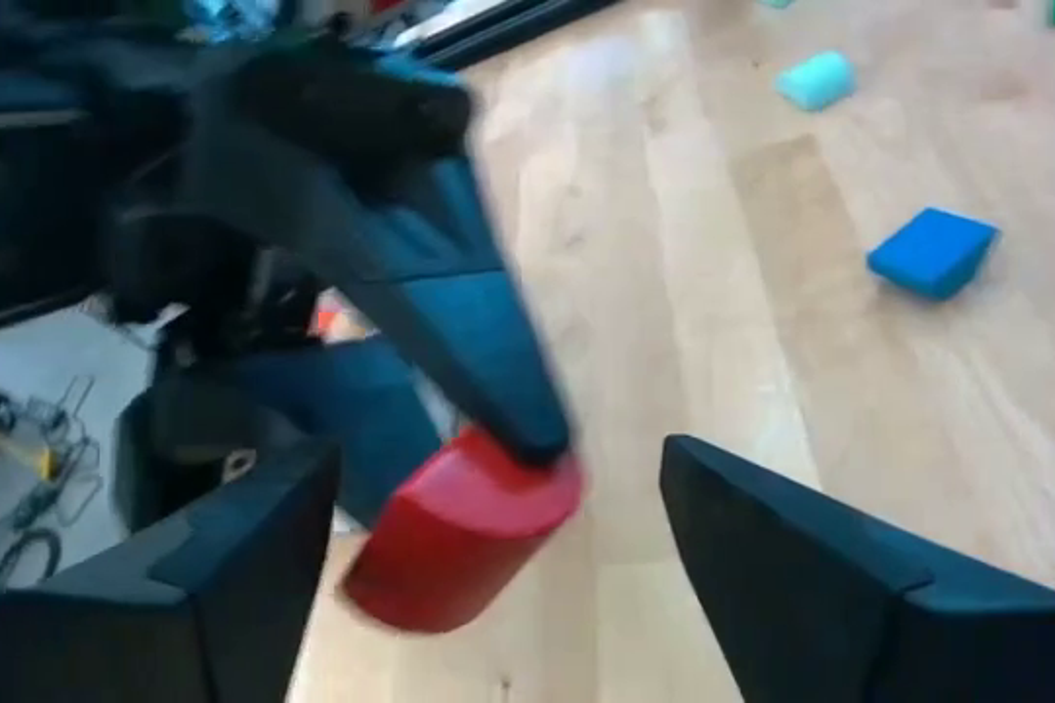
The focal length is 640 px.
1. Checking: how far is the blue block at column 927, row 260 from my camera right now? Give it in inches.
about 10.6 in
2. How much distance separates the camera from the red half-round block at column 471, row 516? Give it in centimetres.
about 8.5 cm
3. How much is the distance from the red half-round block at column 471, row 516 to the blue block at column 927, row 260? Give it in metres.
about 0.280 m
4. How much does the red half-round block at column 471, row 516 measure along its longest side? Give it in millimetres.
about 32 mm
